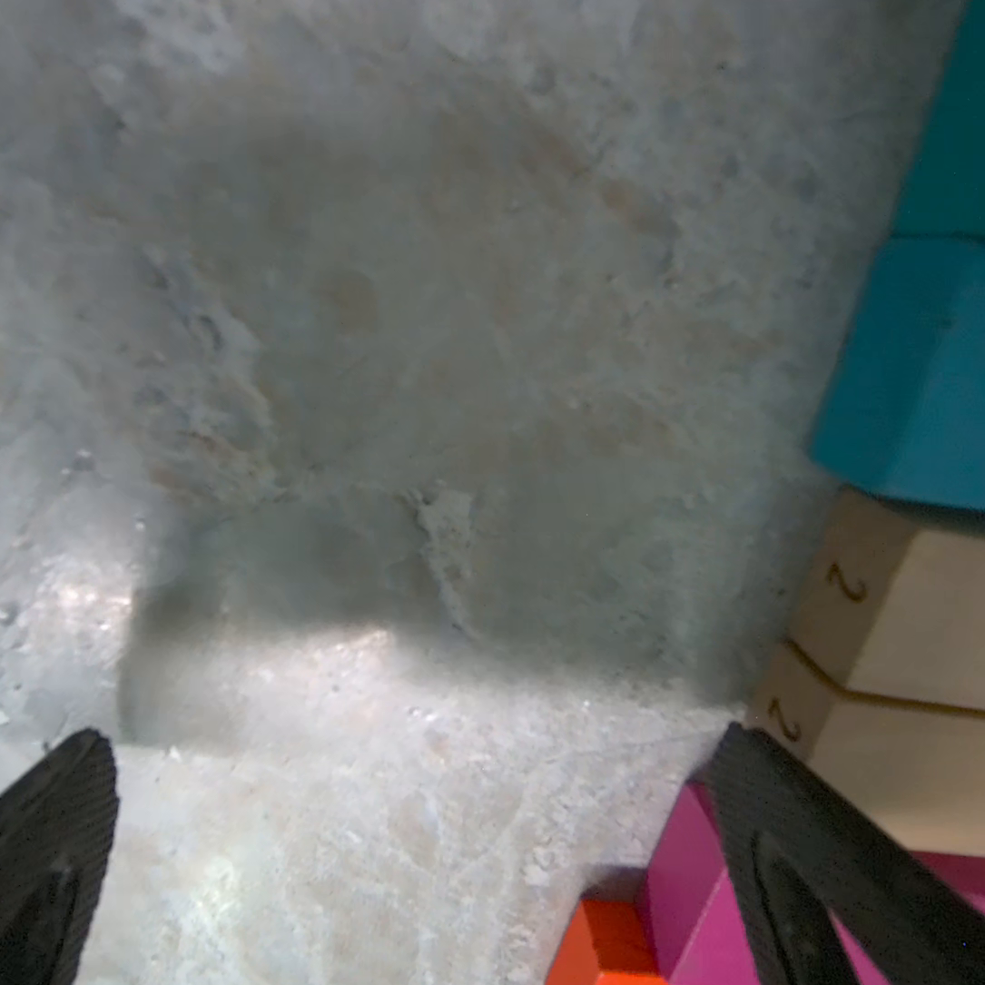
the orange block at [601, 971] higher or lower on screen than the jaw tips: Lower
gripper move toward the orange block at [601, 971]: Right by 1.3 in, down by 1.4 in, back by 0.1 in
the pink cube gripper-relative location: Right by 1.9 in, down by 1.0 in, back by 0.0 in
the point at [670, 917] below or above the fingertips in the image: Below
